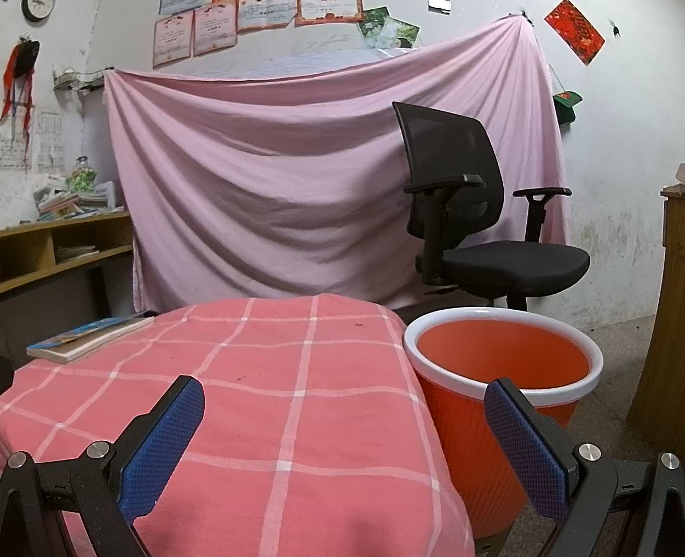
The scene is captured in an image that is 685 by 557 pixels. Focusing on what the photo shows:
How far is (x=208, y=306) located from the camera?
20.89 inches

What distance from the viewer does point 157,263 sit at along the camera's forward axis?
114.6 cm

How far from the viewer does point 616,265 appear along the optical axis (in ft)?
4.349

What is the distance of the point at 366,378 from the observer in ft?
1.019

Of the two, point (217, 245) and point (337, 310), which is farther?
point (217, 245)

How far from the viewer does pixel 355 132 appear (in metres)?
1.161

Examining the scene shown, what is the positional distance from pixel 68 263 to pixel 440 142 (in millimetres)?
1250

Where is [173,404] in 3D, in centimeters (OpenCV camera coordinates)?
(-5.1, 3.8, 8.8)

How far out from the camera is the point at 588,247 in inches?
51.26

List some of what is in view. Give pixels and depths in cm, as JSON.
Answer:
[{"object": "black office chair", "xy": [475, 222], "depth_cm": 115.1}, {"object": "pink checked cloth", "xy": [256, 409], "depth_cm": 25.7}, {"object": "picture book", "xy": [89, 335], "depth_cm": 41.4}]

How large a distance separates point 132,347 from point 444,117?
115.6 centimetres

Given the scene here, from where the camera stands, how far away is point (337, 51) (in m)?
1.123

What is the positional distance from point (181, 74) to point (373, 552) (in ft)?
5.158

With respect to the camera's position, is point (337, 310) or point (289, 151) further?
point (289, 151)

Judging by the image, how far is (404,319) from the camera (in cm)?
135.3

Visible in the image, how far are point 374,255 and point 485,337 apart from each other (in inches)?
30.04

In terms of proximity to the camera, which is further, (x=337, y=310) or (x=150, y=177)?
(x=150, y=177)

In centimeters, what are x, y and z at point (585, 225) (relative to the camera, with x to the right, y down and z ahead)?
(115.5, -25.3, 127.9)
